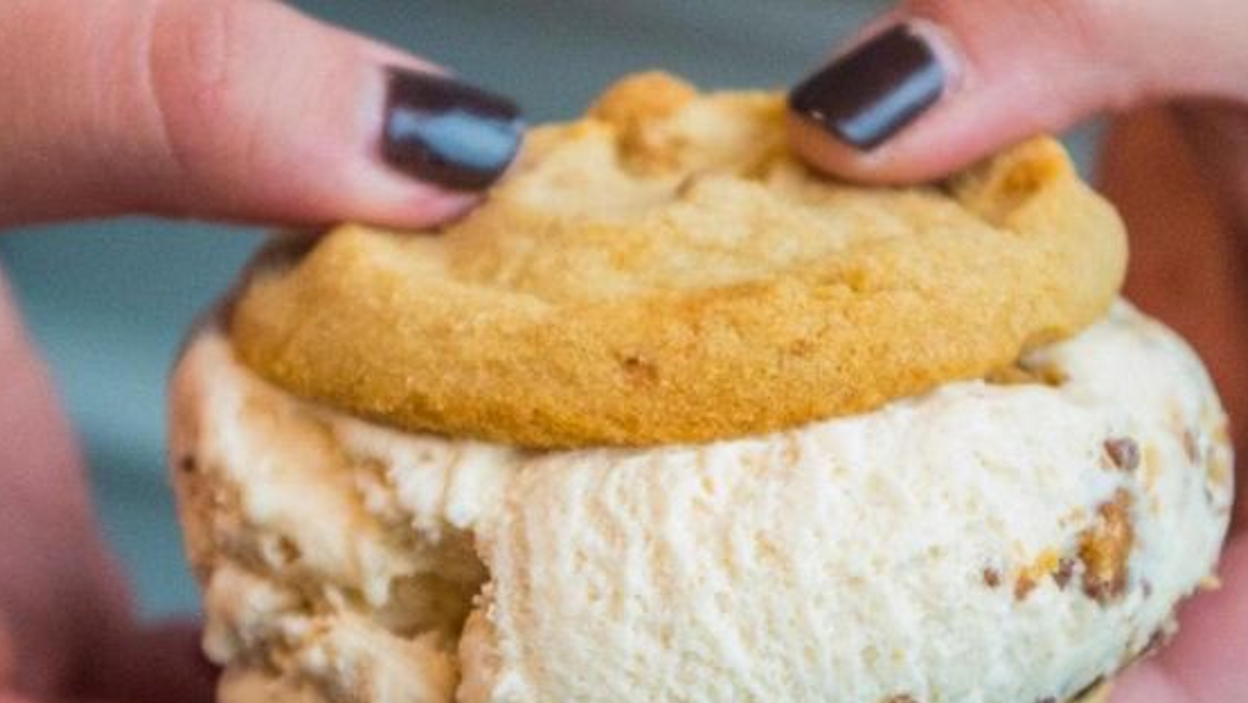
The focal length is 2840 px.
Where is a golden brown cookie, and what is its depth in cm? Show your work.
Position in the image: (685, 285)
Opposite edges: (233, 325), (1125, 244)
Span in pixels = √((1125 − 233)² + (325 − 244)²) = 896 px
Real span ≈ 8.0 cm
Distance from the camera = focal length × real span ÷ span in pixels = 2840 × 8.0 ÷ 896 = 25.4 cm
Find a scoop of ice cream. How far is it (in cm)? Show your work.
Position in the image: (719, 586)
Opposite edges: (215, 623), (1215, 550)
Span in pixels = √((1215 − 215)² + (623 − 550)²) = 1003 px
Real span ≈ 8.6 cm
Distance from the camera = focal length × real span ÷ span in pixels = 2840 × 8.6 ÷ 1003 = 24.4 cm
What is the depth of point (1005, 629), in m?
0.243
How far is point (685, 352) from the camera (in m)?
0.242
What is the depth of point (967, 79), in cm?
27.1
